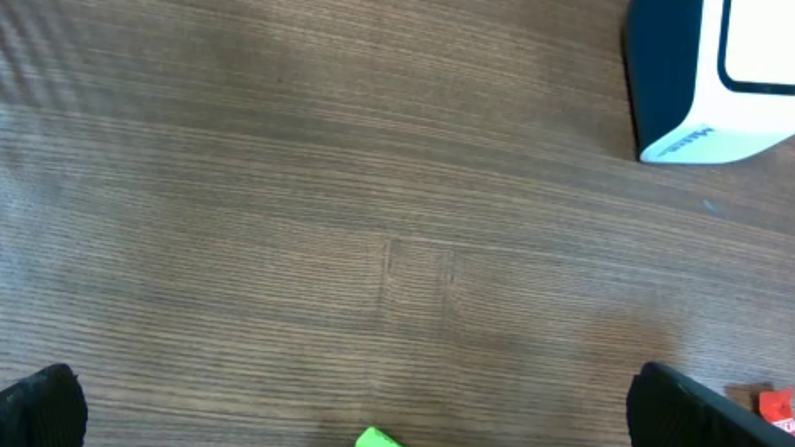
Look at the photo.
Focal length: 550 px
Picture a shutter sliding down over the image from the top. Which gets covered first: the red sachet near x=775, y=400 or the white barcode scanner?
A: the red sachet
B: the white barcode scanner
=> B
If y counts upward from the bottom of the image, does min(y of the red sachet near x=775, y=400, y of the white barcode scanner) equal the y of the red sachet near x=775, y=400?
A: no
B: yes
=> B
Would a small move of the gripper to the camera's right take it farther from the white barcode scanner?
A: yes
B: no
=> B
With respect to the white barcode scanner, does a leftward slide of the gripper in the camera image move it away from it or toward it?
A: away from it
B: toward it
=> A
